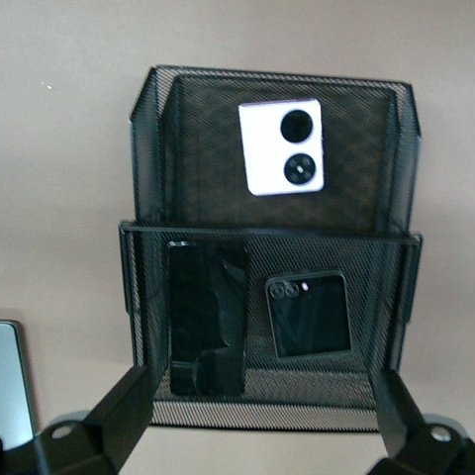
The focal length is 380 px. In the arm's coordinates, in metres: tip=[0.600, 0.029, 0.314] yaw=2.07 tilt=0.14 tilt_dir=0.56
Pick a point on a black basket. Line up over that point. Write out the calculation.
Black basket: pixel (323, 393)
Spot straight below the gripper: (277, 256)
Gap right in the picture ≈ 0.045 m
Gap up in the picture ≈ -0.169 m
Picture right, in the arm's axes = (cos(yaw), sin(yaw)) = (cos(2.07), sin(2.07)) = (-0.479, 0.878)
Picture up, in the arm's axes = (-sin(yaw), cos(yaw)) = (-0.878, -0.479)
Move = gap right × picture right + gap up × picture up = 0.045 × (-0.479, 0.878) + (-0.169) × (-0.878, -0.479) = (0.127, 0.120) m
Goal = tip + move = (0.600, 0.029) + (0.127, 0.120) = (0.727, 0.149) m
Distance to move = √(0.127² + 0.120²) = 0.175 m
Lined up already (within 0.02 m)? 0.175 ≥ 0.02, so no
